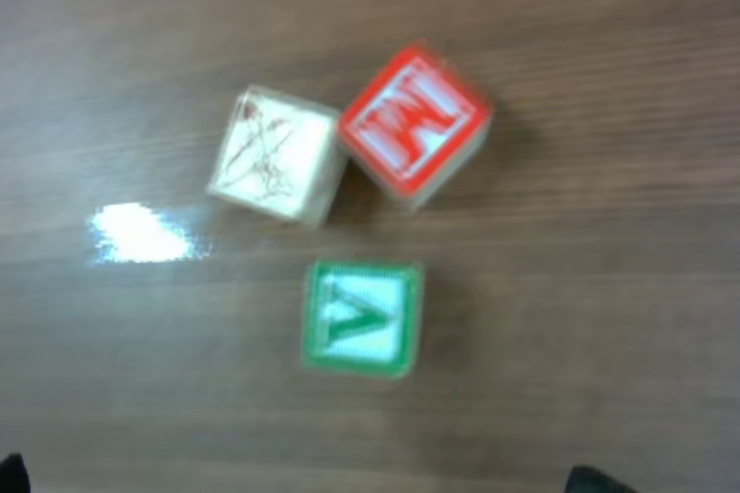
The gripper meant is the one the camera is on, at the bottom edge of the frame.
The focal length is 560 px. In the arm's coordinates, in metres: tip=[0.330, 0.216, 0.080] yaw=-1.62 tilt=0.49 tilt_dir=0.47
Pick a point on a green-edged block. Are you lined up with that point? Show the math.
Green-edged block: pixel (362, 309)
Going straight down, the gripper lands at: (365, 394)
Error right in the image ≈ 0.003 m
Error up in the image ≈ 0.028 m
Image right, in the arm's axes = (cos(yaw), sin(yaw)) = (cos(-1.62), sin(-1.62)) = (-0.049, -0.999)
Image up, in the arm's axes = (-sin(yaw), cos(yaw)) = (0.999, -0.049)
Move = error right × image right + error up × image up = 0.003 × (-0.049, -0.999) + 0.028 × (0.999, -0.049) = (0.028, -0.004) m
Target = tip + move = (0.330, 0.216) + (0.028, -0.004) = (0.358, 0.212) m
Distance to move = √(0.028² + (-0.004)²) = 0.028 m
Lined up (within 0.02 m)? 0.028 ≥ 0.02, so no
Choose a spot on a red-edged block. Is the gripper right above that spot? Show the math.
Red-edged block: pixel (415, 121)
Going straight down, the gripper lands at: (365, 394)
Error right in the image ≈ 0.017 m
Error up in the image ≈ 0.079 m
Image right, in the arm's axes = (cos(yaw), sin(yaw)) = (cos(-1.62), sin(-1.62)) = (-0.049, -0.999)
Image up, in the arm's axes = (-sin(yaw), cos(yaw)) = (0.999, -0.049)
Move = error right × image right + error up × image up = 0.017 × (-0.049, -0.999) + 0.079 × (0.999, -0.049) = (0.078, -0.021) m
Target = tip + move = (0.330, 0.216) + (0.078, -0.021) = (0.408, 0.195) m
Distance to move = √(0.078² + (-0.021)²) = 0.081 m
Lined up (within 0.02 m)? 0.081 ≥ 0.02, so no
